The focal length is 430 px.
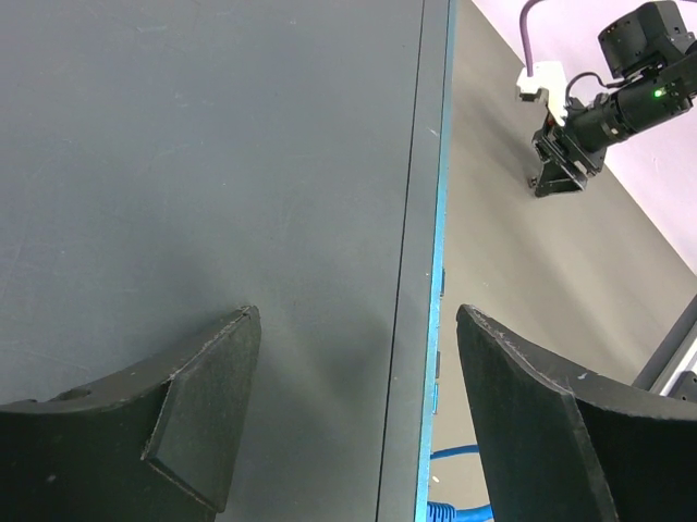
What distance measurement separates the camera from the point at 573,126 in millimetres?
518

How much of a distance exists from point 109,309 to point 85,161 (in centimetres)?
5.4

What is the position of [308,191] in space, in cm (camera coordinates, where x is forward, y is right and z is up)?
(17.6, -1.9, 2.9)

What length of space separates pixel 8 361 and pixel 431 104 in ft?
0.652

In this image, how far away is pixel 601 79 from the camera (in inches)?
26.95

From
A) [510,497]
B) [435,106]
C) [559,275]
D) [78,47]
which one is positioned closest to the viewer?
[510,497]

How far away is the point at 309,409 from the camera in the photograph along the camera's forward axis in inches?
6.09

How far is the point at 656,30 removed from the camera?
1.417 feet

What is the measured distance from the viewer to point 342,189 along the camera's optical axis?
0.597 ft

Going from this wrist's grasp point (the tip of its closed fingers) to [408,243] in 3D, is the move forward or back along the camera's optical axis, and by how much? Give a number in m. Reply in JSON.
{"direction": "forward", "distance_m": 0.038}

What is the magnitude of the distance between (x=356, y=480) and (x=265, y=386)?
48 millimetres

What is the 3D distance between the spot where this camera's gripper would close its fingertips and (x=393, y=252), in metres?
0.044

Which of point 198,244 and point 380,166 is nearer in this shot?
point 198,244

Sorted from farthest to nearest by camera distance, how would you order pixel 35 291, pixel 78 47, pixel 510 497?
pixel 78 47, pixel 35 291, pixel 510 497

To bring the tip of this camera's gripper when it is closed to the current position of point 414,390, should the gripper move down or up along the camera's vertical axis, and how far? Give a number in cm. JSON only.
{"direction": "down", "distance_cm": 3.3}

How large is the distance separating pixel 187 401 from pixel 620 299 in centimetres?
69.2

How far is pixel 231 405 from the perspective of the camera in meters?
0.118

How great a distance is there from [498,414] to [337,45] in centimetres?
17.6

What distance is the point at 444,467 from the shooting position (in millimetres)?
474

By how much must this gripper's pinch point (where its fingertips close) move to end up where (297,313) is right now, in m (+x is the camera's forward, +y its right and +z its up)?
(0.013, -0.022, -0.001)

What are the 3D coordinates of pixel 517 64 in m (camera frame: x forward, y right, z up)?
(0.711, 0.276, 0.333)

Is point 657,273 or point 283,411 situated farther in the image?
point 657,273

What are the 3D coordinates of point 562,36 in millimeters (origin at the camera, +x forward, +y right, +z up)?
(698, 346, 374)

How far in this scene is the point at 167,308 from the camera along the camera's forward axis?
0.146 m

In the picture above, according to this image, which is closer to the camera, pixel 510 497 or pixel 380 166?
pixel 510 497

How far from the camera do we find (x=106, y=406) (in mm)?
65

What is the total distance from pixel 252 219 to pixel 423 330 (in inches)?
3.28
